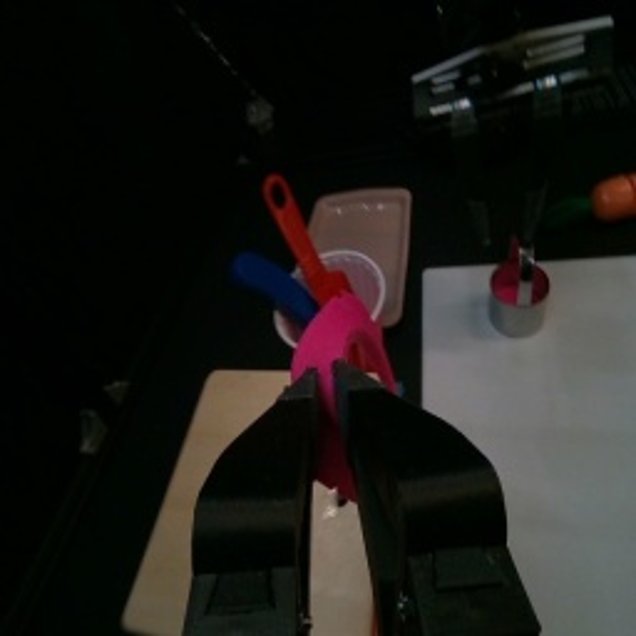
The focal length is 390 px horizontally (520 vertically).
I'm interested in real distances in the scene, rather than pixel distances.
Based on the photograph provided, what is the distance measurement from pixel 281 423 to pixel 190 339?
1.703 ft

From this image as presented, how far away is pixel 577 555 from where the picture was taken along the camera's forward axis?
30.6 cm

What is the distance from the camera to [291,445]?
3.47 inches

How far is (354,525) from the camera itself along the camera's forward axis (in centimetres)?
37.5

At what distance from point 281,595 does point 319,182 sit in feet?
2.262

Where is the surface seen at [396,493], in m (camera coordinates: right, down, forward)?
(0.015, 0.025, 0.075)

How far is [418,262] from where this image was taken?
1.753 ft

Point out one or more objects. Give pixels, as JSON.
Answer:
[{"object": "red cup", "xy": [336, 334]}]

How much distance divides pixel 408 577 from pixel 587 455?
0.356 metres

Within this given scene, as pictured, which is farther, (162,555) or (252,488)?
(162,555)

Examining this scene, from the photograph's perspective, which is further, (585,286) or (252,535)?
(585,286)

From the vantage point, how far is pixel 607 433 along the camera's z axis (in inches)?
13.84

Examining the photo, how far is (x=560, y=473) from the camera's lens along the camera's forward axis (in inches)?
13.48

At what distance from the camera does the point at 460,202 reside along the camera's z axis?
0.586m

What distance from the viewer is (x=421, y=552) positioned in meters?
0.071

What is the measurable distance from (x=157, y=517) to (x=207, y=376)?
15.1 centimetres

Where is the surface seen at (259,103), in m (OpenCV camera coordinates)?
(-0.128, -0.346, 0.809)

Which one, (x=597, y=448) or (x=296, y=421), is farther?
(x=597, y=448)
